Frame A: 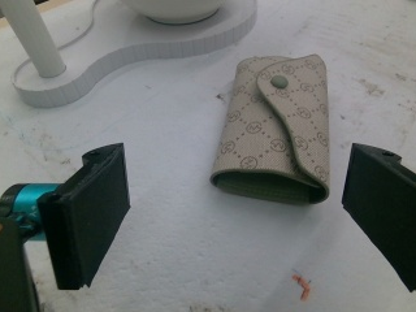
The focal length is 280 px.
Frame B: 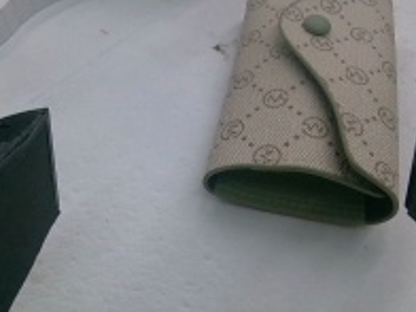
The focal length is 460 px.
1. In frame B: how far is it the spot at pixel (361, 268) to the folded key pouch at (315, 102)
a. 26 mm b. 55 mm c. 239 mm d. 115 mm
b.
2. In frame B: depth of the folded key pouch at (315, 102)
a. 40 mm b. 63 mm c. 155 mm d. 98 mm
c.
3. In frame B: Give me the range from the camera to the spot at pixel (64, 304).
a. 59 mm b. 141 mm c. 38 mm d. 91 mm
b.
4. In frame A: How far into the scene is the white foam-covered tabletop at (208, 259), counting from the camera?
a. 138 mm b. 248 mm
a.
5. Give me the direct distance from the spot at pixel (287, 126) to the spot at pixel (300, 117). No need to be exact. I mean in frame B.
5 mm
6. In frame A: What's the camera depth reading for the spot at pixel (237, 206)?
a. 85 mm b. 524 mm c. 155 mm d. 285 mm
c.
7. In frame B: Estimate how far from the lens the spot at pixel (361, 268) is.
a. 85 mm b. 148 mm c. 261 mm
b.
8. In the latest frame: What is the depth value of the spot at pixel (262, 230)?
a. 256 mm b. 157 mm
b.
